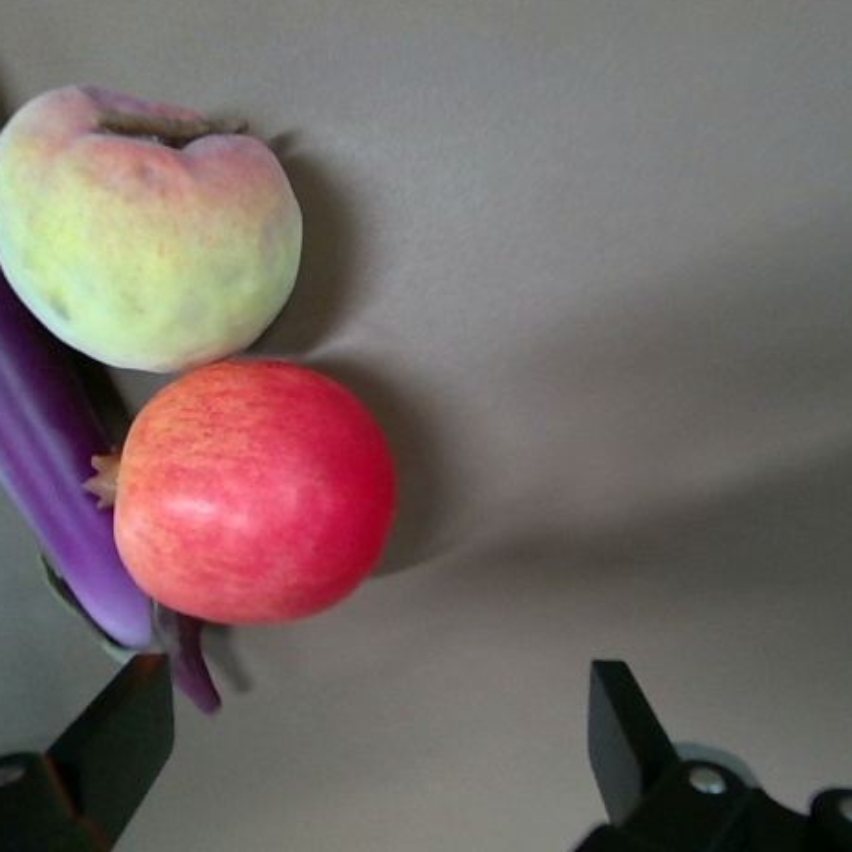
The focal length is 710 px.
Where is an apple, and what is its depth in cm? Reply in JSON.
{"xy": [145, 224], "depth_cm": 16.6}
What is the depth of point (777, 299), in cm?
20.7
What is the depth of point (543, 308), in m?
0.221
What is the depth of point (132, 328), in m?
0.179
